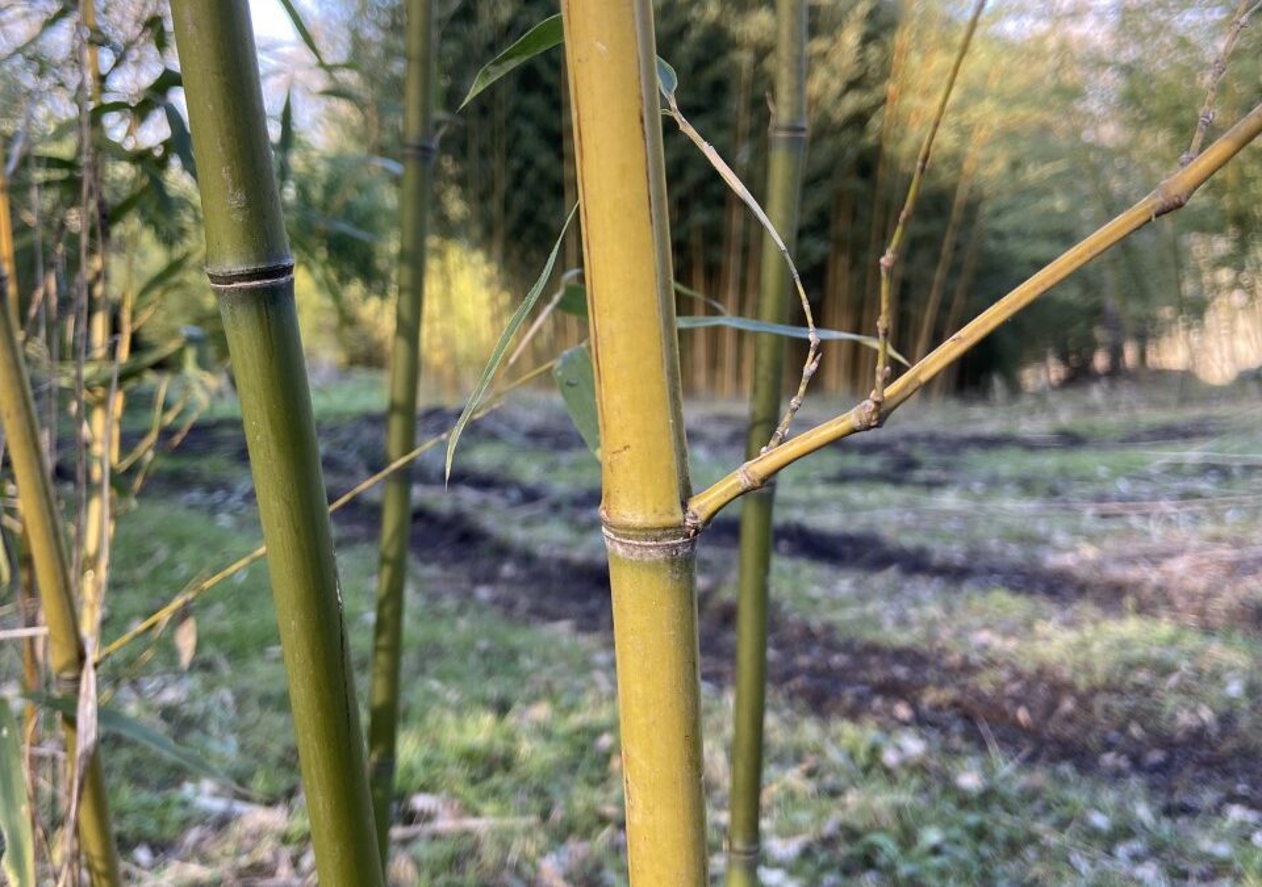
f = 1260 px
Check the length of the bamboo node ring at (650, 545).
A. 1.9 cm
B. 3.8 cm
B. 3.8 cm
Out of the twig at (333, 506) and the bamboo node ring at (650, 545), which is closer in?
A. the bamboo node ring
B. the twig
A. the bamboo node ring
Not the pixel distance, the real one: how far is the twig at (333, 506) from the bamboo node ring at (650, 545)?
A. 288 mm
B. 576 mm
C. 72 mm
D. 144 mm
A. 288 mm
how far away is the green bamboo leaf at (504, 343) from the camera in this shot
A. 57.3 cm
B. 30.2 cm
A. 57.3 cm
